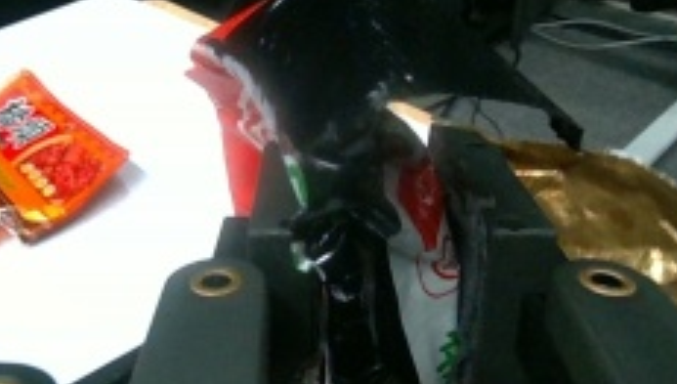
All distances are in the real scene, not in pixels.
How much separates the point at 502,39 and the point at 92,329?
5.608 feet

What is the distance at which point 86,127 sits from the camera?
466 mm

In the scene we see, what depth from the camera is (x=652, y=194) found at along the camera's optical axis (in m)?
0.142

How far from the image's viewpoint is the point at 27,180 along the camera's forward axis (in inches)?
16.81

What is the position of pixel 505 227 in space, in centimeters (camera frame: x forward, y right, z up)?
(7.7, 2.0, -0.4)

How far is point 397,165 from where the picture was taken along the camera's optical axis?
85 mm

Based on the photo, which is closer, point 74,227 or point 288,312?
point 288,312

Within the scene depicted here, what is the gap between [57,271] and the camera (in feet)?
1.238

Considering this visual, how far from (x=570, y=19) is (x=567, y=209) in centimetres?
206.7

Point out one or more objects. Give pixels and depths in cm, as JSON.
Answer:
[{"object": "packet", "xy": [364, 168], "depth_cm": 8.2}]

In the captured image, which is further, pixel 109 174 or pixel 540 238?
pixel 109 174

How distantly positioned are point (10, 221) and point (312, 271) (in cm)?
37.2

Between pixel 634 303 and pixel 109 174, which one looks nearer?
pixel 634 303

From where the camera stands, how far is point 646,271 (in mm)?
139

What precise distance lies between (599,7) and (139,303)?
209.5 cm

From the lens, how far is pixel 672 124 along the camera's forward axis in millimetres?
1529

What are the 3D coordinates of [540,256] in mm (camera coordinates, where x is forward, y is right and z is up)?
(78, 24, -8)

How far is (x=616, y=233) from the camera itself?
0.474 feet
